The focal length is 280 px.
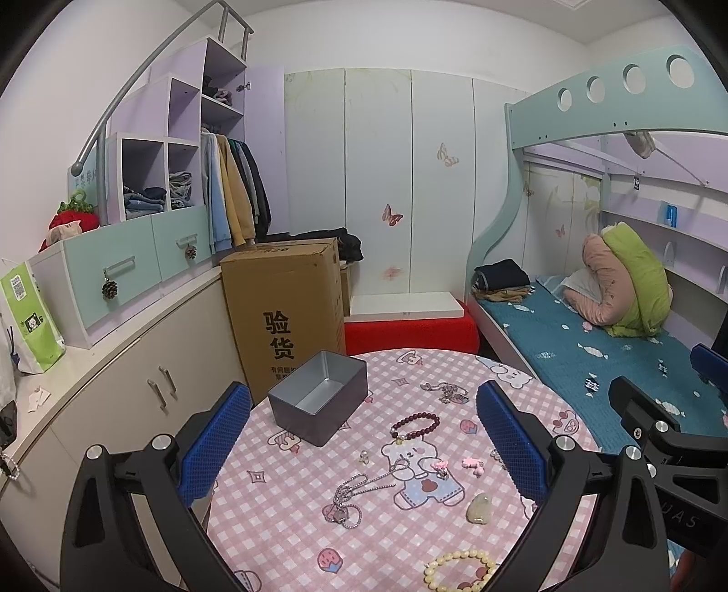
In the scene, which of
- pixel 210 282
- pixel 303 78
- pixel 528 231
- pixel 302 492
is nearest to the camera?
pixel 302 492

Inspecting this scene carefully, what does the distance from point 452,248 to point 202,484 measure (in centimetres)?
177.2

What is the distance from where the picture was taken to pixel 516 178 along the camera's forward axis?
57.23 inches

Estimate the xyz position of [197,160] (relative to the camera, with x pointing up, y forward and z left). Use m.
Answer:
(0.627, 0.940, 0.730)

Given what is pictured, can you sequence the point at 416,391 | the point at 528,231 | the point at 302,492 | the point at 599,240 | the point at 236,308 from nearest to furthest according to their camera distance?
the point at 302,492, the point at 416,391, the point at 236,308, the point at 599,240, the point at 528,231

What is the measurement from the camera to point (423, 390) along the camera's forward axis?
1.538 ft

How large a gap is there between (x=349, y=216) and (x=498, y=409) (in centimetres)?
163.1

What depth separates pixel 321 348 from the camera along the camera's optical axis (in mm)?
1129

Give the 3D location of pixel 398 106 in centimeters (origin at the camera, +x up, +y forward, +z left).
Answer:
(116.7, 134.4, -19.3)

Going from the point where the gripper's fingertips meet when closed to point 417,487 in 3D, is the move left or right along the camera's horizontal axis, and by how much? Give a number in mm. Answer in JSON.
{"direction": "right", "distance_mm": 63}

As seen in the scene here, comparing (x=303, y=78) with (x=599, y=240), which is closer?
(x=599, y=240)

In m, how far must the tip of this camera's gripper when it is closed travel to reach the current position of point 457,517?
0.258

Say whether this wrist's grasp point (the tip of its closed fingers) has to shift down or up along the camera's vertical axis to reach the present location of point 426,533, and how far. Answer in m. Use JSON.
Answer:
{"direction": "down", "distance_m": 0.215}

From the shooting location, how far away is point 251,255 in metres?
1.019

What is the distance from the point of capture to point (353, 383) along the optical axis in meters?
0.413

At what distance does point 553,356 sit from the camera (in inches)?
37.85

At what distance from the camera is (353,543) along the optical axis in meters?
0.222

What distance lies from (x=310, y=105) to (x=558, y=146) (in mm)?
1602

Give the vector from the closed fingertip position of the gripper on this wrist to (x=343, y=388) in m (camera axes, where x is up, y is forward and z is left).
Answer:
(-0.082, 0.257, 0.032)

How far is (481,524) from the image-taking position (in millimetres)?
226

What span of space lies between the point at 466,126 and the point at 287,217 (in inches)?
48.26

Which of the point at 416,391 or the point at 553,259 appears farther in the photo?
the point at 553,259

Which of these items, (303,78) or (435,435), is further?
(303,78)

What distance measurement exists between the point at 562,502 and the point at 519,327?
1.360m

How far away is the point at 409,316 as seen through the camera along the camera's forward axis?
1.515 meters

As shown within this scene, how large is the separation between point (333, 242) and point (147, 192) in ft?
2.622

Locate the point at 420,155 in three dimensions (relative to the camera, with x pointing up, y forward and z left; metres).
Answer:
(0.881, 1.463, -0.318)
